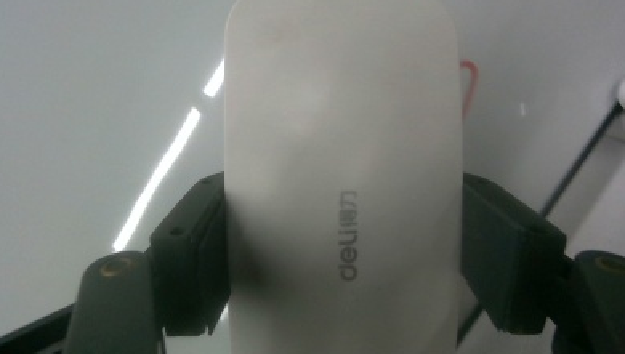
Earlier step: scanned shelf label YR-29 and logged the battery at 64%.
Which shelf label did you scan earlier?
YR-29
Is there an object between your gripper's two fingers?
Yes, there is.
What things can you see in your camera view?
A pale rounded object, dark gripper fingers, a whitish surface, a black strip and a red curved line
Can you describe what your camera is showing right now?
A pale, rounded rectangular object with printing on it sits between two dark gripper fingers, in front of a glossy whitish surface with bright reflections.
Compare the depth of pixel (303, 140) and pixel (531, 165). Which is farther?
Pixel (531, 165)
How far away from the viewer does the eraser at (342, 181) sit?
8.6 cm
